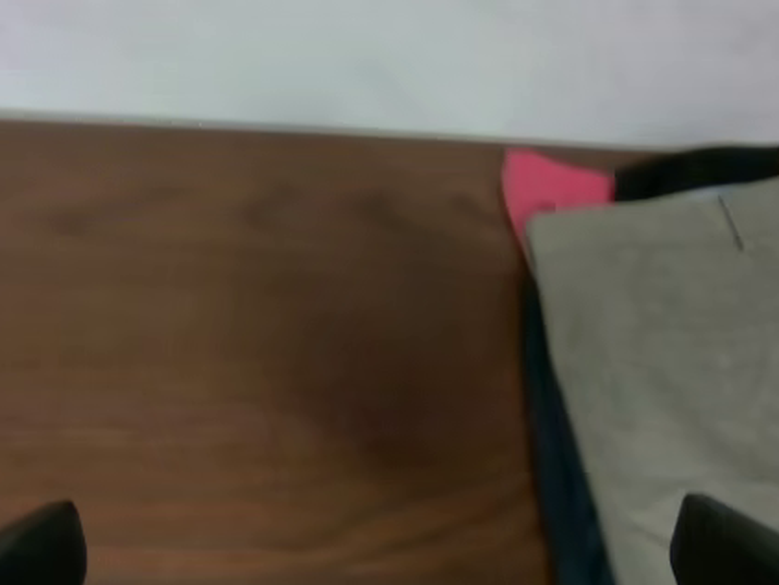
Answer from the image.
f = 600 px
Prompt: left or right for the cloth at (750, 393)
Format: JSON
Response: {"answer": "right"}

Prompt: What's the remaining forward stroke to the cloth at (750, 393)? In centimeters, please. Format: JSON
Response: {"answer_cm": 25.9}

